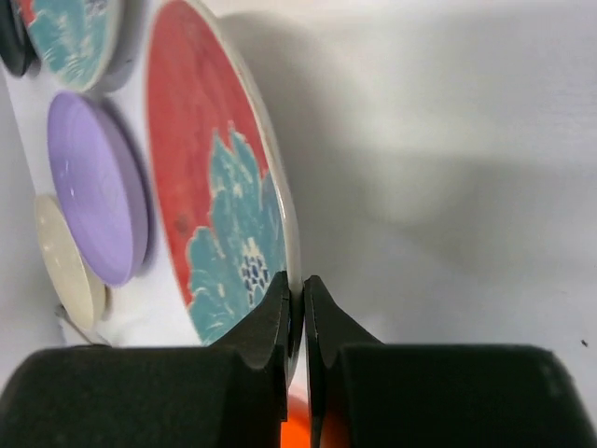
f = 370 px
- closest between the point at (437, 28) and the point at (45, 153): point at (437, 28)
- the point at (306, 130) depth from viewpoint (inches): 7
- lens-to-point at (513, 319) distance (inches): 6
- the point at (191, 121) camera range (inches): 8
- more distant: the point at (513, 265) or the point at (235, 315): point at (235, 315)
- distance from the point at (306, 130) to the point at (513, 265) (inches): 4
